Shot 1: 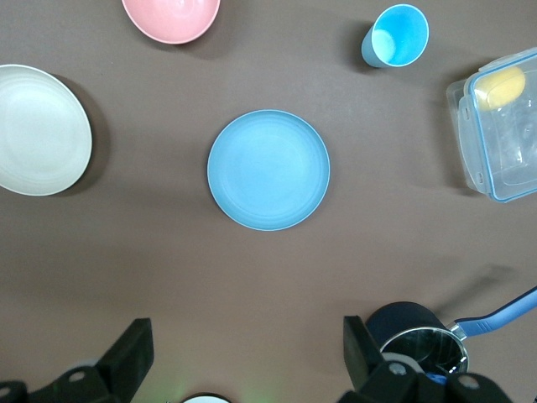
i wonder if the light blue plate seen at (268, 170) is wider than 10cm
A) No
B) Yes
B
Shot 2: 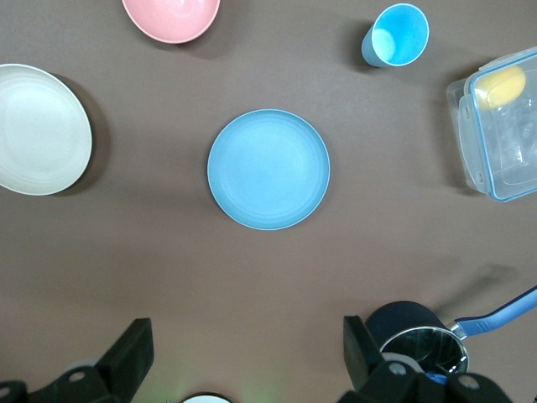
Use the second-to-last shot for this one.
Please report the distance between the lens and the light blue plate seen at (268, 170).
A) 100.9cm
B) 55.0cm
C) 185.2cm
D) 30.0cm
B
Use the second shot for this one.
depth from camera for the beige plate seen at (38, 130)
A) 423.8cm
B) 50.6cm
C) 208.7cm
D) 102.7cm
B
